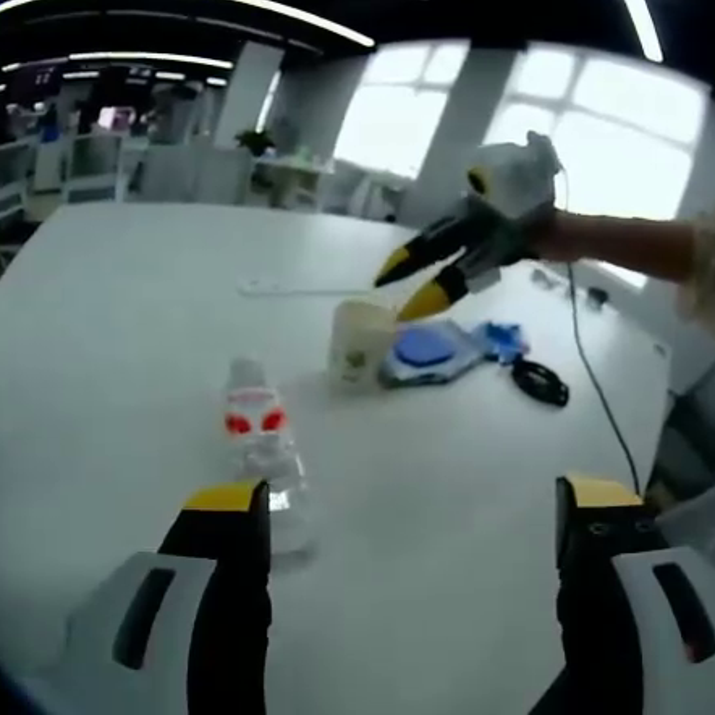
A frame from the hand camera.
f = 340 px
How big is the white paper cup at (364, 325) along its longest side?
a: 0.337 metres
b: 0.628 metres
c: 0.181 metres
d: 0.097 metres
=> d
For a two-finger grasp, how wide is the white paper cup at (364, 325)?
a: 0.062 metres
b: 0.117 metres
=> a
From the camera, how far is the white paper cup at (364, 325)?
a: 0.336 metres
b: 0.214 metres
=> a
